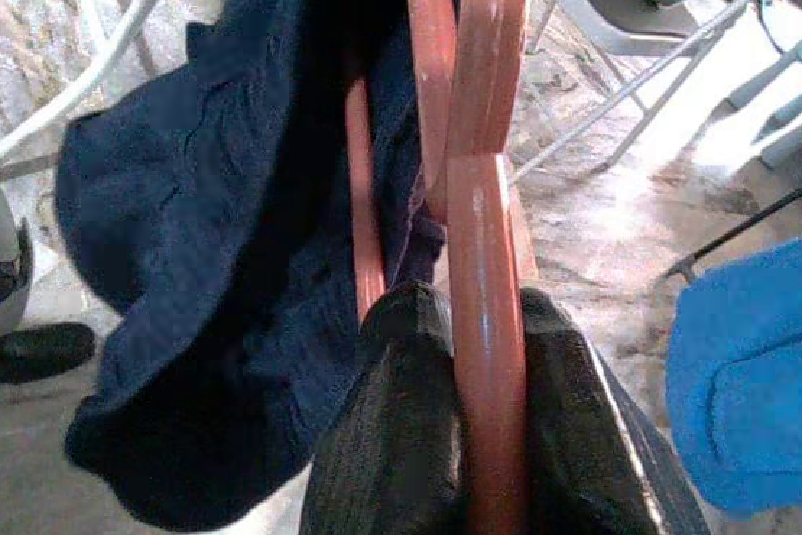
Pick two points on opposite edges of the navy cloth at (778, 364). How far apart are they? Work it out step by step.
True span ≈ 37.8 cm
Opposite edges: (778, 247), (778, 505)
Span in pixels = 505 - 247 = 258 px
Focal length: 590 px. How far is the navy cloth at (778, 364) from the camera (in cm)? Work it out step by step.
Distance = focal length * true span / span in pixels = 590 * 37.8 / 258 = 86.4 cm
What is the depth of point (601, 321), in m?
1.15
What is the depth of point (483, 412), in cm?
6.3
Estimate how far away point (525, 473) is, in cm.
6.3
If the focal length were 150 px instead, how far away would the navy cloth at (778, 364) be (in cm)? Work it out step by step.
Distance = focal length * true span / span in pixels = 150 * 37.8 / 258 = 22.0 cm
